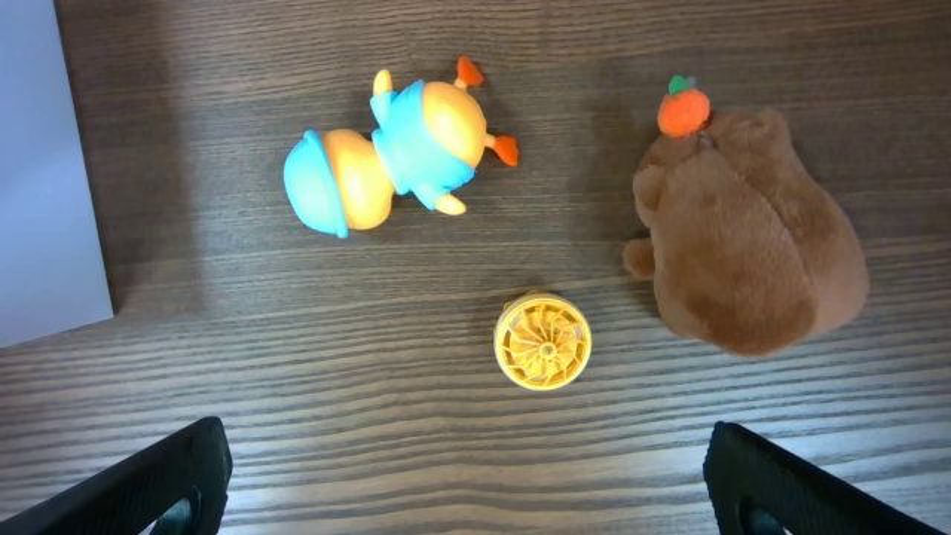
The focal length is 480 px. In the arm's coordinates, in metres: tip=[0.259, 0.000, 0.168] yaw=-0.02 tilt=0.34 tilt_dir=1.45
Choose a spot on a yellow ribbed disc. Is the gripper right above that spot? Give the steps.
Yellow ribbed disc: pixel (543, 342)
Going straight down, the gripper lands at: (461, 299)
Gap right in the image ≈ 0.041 m
Gap up in the image ≈ -0.018 m
Image right, in the arm's axes = (cos(yaw), sin(yaw)) = (cos(-0.02), sin(-0.02)) = (1.000, -0.020)
Image up, in the arm's axes = (-sin(yaw), cos(yaw)) = (0.020, 1.000)
Move = gap right × image right + gap up × image up = 0.041 × (1.000, -0.020) + (-0.018) × (0.020, 1.000) = (0.041, -0.019) m
Target = tip + move = (0.259, 0.000) + (0.041, -0.019) = (0.300, -0.019) m
Length of the move = √(0.041² + (-0.019)²) = 0.045 m
Lined up (within 0.02 m)? 0.045 ≥ 0.02, so no
